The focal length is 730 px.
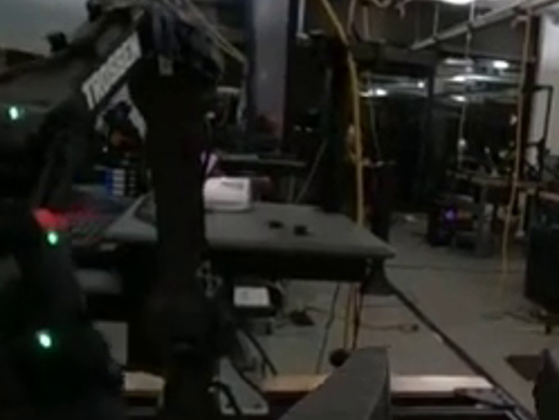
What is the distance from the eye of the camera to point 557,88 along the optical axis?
548.0cm

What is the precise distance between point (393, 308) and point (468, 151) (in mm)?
1830

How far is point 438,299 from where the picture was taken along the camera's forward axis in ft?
15.677

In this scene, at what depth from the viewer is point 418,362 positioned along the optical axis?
343.1 centimetres

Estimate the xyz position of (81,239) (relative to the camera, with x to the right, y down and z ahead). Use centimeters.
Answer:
(-32.8, 5.2, 130.9)

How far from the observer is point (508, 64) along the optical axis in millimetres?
5583

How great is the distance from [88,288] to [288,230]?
0.343m

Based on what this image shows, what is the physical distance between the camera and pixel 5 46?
221.08 inches

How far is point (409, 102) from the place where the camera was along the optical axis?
579.2 centimetres

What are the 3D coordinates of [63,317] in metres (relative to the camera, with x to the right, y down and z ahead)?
(-0.133, 0.069, 0.485)

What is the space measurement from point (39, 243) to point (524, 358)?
352.3cm

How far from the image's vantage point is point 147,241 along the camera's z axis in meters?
1.163

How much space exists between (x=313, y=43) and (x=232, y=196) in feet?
1.140

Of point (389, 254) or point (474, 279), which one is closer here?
point (389, 254)

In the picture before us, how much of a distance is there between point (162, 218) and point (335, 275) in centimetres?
49.8

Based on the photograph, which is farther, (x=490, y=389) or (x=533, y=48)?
(x=533, y=48)

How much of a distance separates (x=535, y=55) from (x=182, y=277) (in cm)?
530.8

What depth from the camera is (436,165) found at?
5.760 meters

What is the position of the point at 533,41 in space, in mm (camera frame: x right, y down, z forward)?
(1965, -1308, 5482)

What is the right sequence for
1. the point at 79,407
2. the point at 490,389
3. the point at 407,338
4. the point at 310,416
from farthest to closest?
1. the point at 407,338
2. the point at 490,389
3. the point at 79,407
4. the point at 310,416

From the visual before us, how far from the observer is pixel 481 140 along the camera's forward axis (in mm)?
5649

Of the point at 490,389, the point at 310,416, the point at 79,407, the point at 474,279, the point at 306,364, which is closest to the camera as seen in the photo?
the point at 310,416
